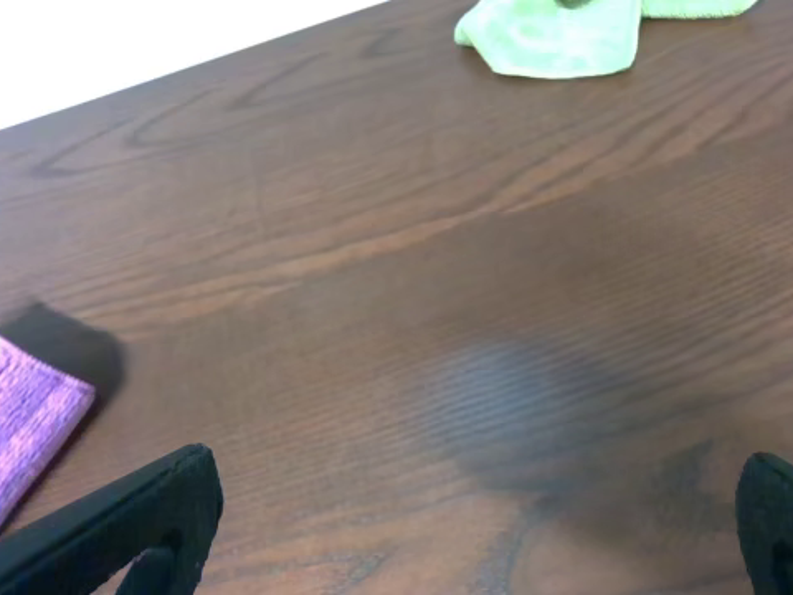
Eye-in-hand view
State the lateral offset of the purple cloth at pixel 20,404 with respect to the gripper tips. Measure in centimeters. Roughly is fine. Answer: 27 centimeters to the left, roughly.
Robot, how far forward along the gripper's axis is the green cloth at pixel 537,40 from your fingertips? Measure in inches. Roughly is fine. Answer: 16 inches along the approach axis.
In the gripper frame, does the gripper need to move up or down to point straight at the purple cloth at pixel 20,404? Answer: Shift down.
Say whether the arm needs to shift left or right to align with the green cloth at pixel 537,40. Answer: Right for the green cloth at pixel 537,40.
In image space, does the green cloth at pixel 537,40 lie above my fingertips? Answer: Yes.
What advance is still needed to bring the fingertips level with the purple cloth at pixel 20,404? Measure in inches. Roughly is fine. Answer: I'd say 7 inches.
